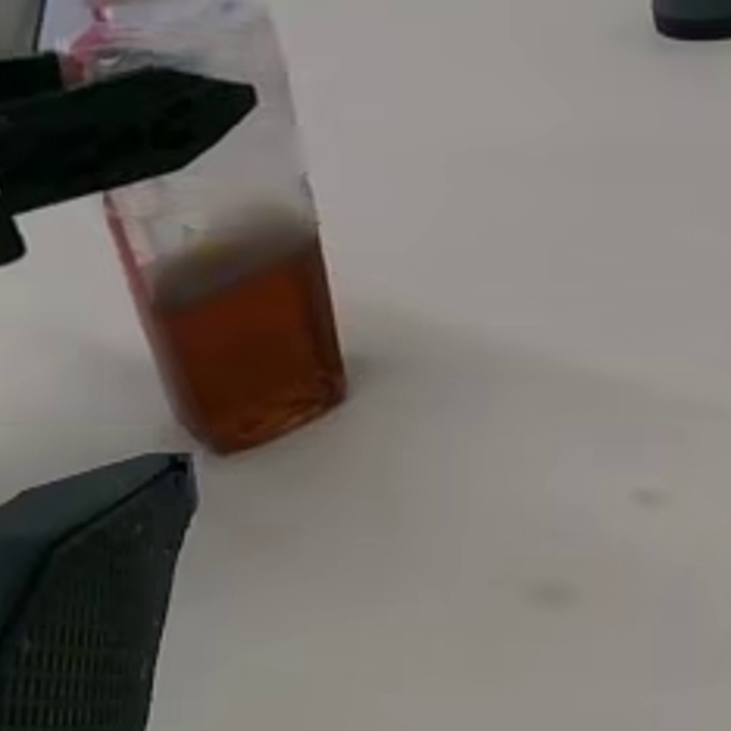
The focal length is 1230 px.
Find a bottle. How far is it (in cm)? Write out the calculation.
Pixel: (213, 242)
Opposite edges: (107, 198), (302, 154)
Span in the image = sqrt((302 - 107)^2 + (198 - 154)^2) = 200 px
True span: about 5.7 cm
Depth = focal length * true span / span in the image = 1230 * 5.7 / 200 = 35.1 cm
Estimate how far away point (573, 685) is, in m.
0.288
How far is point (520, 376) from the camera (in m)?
0.398
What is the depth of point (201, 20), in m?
0.326
